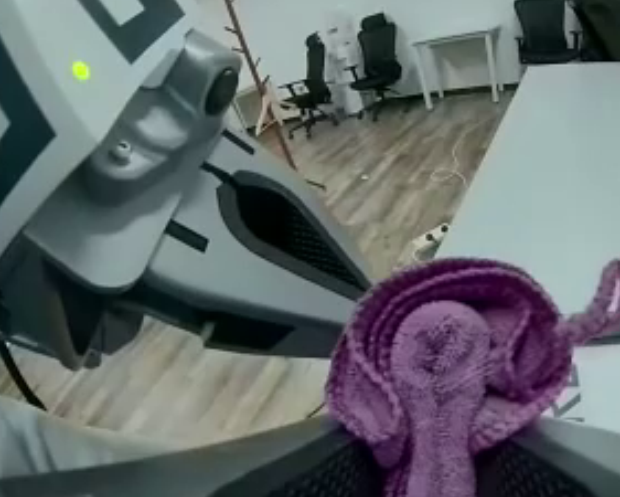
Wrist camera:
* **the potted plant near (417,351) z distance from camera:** Not in the image
* **depth at the purple knitted cloth near (437,381):** 0.3 feet
